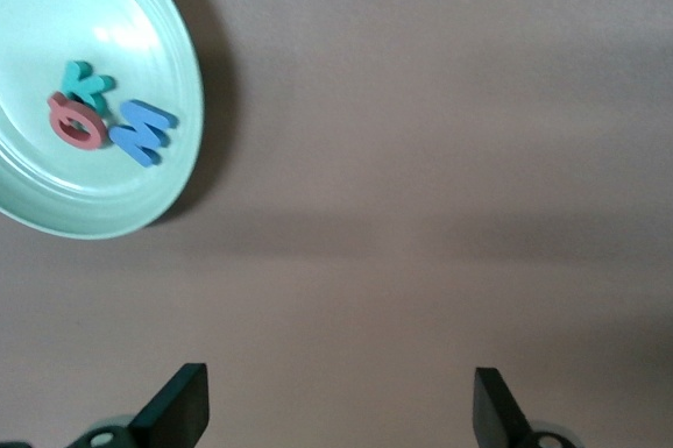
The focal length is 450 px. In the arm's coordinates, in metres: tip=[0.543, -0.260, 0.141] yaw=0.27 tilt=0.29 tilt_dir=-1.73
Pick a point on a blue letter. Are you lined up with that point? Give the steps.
Blue letter: at (142, 130)
Where the gripper would land: (381, 236)
Gap right in the picture ~ -0.148 m
Gap up in the picture ~ 0.072 m
Picture right, in the arm's axes = (cos(yaw), sin(yaw)) = (cos(0.27), sin(0.27)) = (0.964, 0.267)
Picture up, in the arm's axes = (-sin(yaw), cos(yaw)) = (-0.267, 0.964)
Move = gap right * picture right + gap up * picture up = -0.148 * (0.964, 0.267) + 0.072 * (-0.267, 0.964) = (-0.162, 0.030) m
Target = tip + move = (0.543, -0.260) + (-0.162, 0.030) = (0.381, -0.230) m
Distance to move = sqrt((-0.162)**2 + 0.030**2) = 0.165 m
Lined up (within 0.02 m)? 0.165 >= 0.02, so no
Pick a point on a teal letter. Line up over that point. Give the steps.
Teal letter: at (85, 83)
Where the gripper would land: (381, 236)
Gap right in the picture ~ -0.179 m
Gap up in the picture ~ 0.102 m
Picture right, in the arm's axes = (cos(yaw), sin(yaw)) = (cos(0.27), sin(0.27)) = (0.964, 0.267)
Picture up, in the arm's axes = (-sin(yaw), cos(yaw)) = (-0.267, 0.964)
Move = gap right * picture right + gap up * picture up = -0.179 * (0.964, 0.267) + 0.102 * (-0.267, 0.964) = (-0.200, 0.051) m
Target = tip + move = (0.543, -0.260) + (-0.200, 0.051) = (0.343, -0.209) m
Distance to move = sqrt((-0.200)**2 + 0.051**2) = 0.206 m
Lined up to begin with (within 0.02 m)? 0.206 >= 0.02, so no
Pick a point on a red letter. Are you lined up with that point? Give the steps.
Red letter: at (76, 121)
Where the gripper would land: (381, 236)
Gap right in the picture ~ -0.190 m
Gap up in the picture ~ 0.079 m
Picture right, in the arm's axes = (cos(yaw), sin(yaw)) = (cos(0.27), sin(0.27)) = (0.964, 0.267)
Picture up, in the arm's axes = (-sin(yaw), cos(yaw)) = (-0.267, 0.964)
Move = gap right * picture right + gap up * picture up = -0.190 * (0.964, 0.267) + 0.079 * (-0.267, 0.964) = (-0.204, 0.025) m
Target = tip + move = (0.543, -0.260) + (-0.204, 0.025) = (0.339, -0.235) m
Distance to move = sqrt((-0.204)**2 + 0.025**2) = 0.206 m
Lined up (within 0.02 m)? 0.206 >= 0.02, so no
